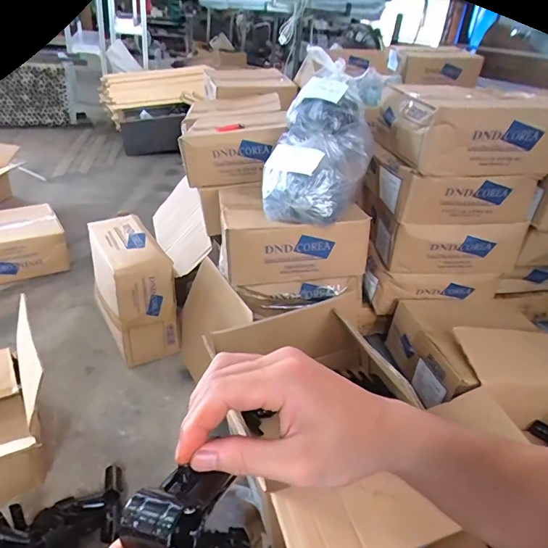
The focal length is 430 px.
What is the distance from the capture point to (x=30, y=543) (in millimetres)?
645

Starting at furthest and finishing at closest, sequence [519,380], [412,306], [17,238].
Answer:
[17,238]
[412,306]
[519,380]

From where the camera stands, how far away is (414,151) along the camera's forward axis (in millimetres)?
964

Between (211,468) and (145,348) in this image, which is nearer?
(211,468)

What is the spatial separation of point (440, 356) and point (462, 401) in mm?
118

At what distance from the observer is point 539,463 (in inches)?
12.04

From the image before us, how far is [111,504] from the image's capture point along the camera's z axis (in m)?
0.78

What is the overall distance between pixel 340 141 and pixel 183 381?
27.57 inches

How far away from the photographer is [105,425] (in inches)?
37.36

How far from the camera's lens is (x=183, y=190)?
1.42 meters

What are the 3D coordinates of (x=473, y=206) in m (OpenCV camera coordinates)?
(0.444, -0.151, 0.964)

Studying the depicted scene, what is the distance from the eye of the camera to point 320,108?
1.00 meters

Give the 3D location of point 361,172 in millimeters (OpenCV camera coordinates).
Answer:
(199, -232, 989)

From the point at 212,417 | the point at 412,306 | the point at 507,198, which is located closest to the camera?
the point at 212,417

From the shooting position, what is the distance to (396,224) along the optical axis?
1.01 metres

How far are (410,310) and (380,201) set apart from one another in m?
0.30

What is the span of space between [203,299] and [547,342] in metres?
0.79

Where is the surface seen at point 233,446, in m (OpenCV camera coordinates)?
(-0.024, 0.101, 0.255)

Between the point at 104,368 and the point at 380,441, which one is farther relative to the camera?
the point at 104,368

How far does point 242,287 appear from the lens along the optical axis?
3.334 ft

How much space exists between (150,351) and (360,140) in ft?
2.41

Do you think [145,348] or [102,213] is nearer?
[145,348]

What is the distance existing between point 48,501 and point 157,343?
0.41 metres
